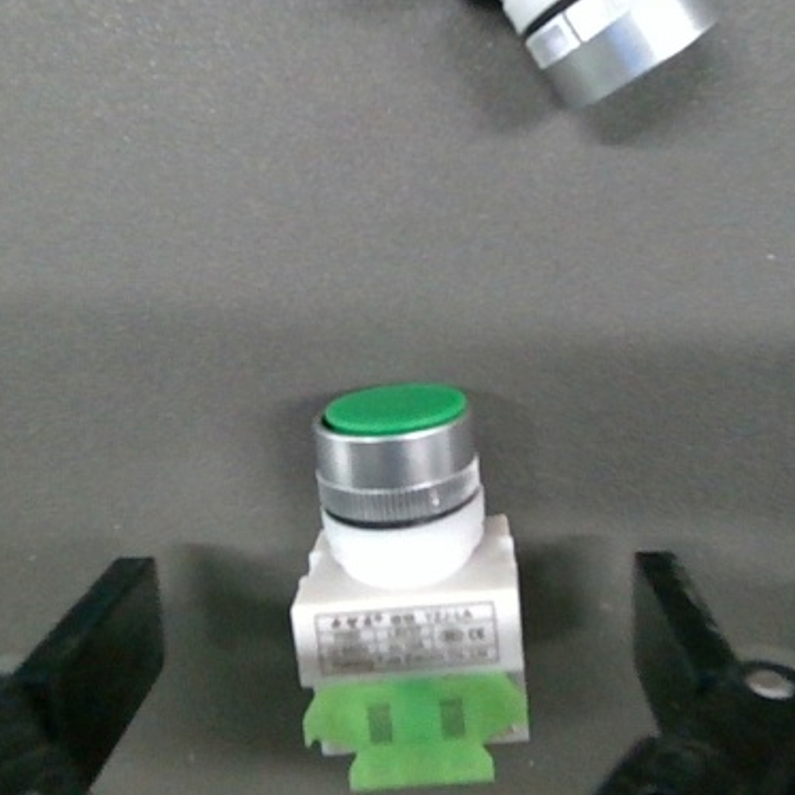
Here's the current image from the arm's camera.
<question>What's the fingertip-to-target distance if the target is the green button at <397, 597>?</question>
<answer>The fingertips are 3.5cm from the green button at <397, 597>.</answer>
